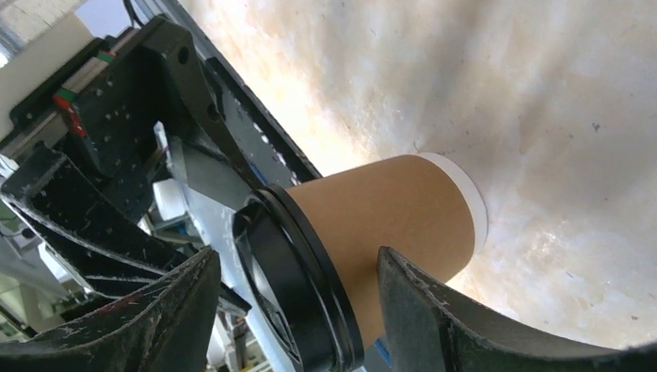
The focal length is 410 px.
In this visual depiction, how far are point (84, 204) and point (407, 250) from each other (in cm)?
12.5

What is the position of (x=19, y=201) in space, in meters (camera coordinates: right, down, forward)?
(-0.100, 0.005, 0.125)

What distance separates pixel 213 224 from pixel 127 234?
2.036 ft

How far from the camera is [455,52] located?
0.576ft

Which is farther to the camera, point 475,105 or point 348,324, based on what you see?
point 475,105

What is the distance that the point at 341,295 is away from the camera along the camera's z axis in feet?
0.47

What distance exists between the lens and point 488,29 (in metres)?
0.16

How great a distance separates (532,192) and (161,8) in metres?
0.55

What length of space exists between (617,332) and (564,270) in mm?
28

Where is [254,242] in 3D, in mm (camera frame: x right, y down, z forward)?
(-27, 21, 147)

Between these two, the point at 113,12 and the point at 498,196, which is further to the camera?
the point at 113,12

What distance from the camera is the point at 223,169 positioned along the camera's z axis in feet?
0.69

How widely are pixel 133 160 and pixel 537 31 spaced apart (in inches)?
7.07

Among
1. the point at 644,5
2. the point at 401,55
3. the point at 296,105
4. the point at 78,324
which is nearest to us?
the point at 78,324

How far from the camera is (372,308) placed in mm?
150

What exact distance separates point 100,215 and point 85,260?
0.107 ft

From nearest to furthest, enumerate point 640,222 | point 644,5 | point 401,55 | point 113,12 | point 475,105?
point 644,5
point 640,222
point 475,105
point 401,55
point 113,12

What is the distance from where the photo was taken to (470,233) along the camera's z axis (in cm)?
18.5

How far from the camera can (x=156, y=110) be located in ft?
0.64

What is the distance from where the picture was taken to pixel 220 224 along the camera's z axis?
709 millimetres

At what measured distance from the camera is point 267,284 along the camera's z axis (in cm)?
14.1

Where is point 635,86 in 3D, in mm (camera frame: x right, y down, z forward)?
(91, -30, 125)

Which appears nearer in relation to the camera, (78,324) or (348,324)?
(78,324)
